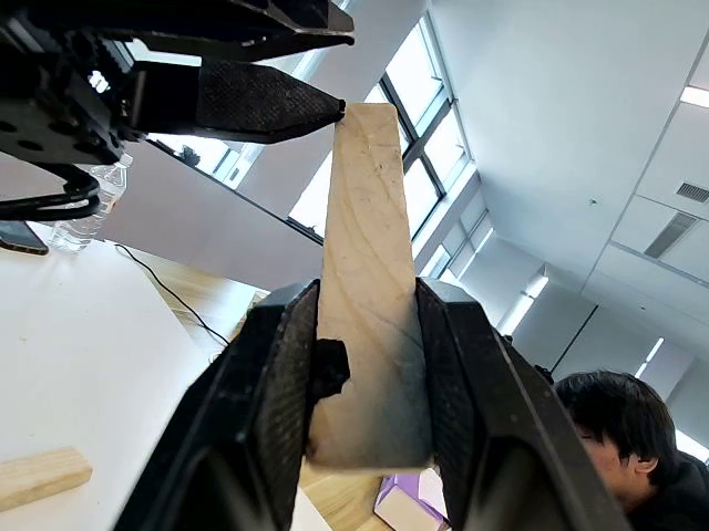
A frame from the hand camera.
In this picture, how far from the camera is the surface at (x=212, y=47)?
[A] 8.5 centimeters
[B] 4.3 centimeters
A
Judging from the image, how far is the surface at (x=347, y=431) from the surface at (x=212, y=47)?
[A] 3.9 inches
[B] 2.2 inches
A
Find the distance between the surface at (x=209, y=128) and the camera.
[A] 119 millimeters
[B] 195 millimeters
A
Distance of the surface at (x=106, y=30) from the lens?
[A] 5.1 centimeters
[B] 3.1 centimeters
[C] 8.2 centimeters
C
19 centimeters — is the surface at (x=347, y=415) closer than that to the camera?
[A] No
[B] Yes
B
